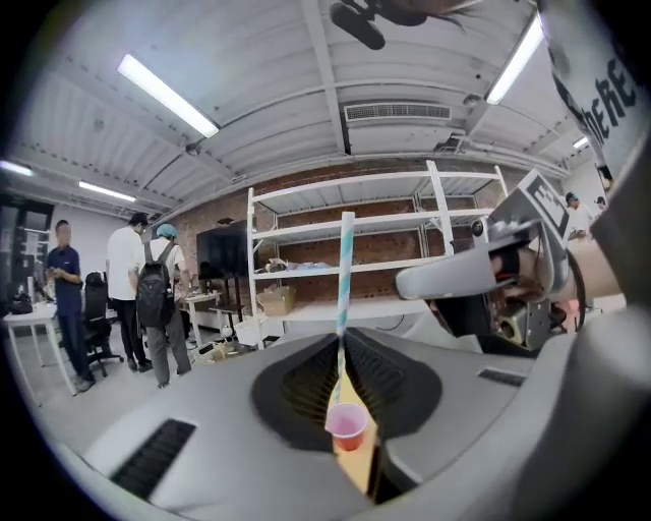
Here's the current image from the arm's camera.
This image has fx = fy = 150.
Which is closest to the camera between the surface at (193, 297) and the surface at (272, 160)? Answer: the surface at (193, 297)
Is the surface at (273, 205) at a shallower depth than the surface at (201, 332)? (Y/N) Answer: Y
Give the depth of the surface at (222, 281) relative to the camera. No need to be exact. Say it as you would aloud. Answer: two hundred four centimetres
What's the distance from my viewpoint to the surface at (202, 169)? No need to be exact. Say it as you would aloud. Answer: one hundred seventy-nine centimetres
What's the range from the camera to the surface at (308, 199)? No need to be exact. Say it as you would aloud. Answer: one hundred sixty-four centimetres
